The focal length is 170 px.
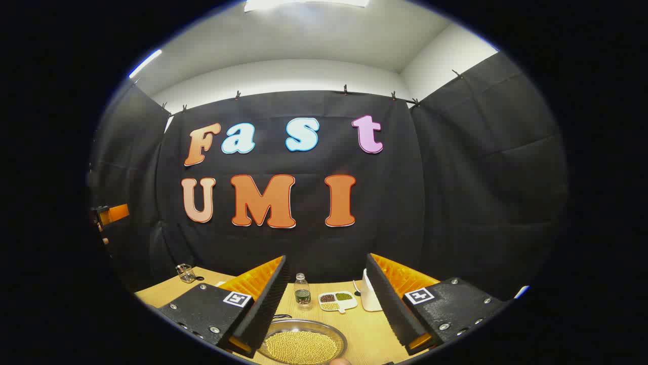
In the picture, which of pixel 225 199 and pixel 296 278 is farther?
pixel 225 199

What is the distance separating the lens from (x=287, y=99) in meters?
0.898

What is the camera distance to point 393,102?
39.17 inches

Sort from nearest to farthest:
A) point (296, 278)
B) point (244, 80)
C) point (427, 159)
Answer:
point (296, 278) < point (427, 159) < point (244, 80)

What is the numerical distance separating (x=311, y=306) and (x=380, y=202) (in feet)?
2.288

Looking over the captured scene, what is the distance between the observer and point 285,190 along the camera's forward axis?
812mm

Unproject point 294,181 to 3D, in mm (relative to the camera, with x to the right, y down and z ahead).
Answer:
(-154, -28, 829)

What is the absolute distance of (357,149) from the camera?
2.939 ft

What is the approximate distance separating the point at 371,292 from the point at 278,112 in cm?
111.9

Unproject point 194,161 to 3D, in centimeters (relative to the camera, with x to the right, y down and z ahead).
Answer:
(-80.7, -17.6, 75.8)

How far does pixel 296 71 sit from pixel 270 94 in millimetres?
672

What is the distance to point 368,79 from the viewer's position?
4.152 ft

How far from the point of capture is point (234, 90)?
1143 millimetres

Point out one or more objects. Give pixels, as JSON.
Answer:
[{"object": "small glass jar", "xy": [186, 273]}, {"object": "pot", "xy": [301, 347]}, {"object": "small clear bottle", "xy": [302, 292]}]

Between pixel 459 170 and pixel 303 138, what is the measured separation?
895mm

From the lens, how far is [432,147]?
84.4cm

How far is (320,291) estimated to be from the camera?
615 millimetres
